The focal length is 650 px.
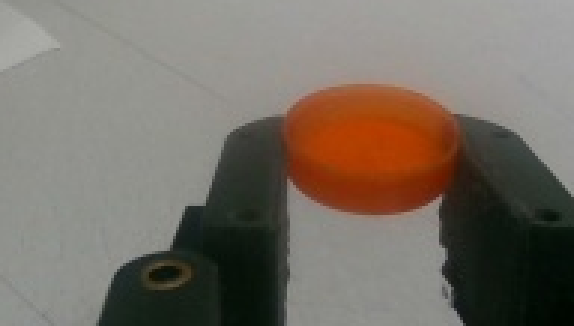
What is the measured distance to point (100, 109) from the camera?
219 millimetres

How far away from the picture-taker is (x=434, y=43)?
0.258 m

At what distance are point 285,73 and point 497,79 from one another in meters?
0.081

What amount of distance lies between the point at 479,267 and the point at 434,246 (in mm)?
105

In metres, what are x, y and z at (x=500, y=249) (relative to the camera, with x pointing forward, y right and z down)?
(0.077, 0.026, 0.010)

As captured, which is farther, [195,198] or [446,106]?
[446,106]

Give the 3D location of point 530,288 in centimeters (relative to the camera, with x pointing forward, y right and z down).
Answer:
(7.3, 2.7, 1.4)

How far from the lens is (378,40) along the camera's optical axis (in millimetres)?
256

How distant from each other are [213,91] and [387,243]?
3.32 inches

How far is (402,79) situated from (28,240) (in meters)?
0.138

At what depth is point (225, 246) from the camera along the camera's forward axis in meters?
0.074

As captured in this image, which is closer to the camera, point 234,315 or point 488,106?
point 234,315

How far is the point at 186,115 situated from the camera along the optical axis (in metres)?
0.220

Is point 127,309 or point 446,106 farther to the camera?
point 446,106

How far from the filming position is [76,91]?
0.737 ft

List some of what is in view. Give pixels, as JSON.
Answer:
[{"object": "orange cap", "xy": [369, 145]}]

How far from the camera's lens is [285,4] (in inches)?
10.66

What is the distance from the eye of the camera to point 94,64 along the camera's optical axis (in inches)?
9.28
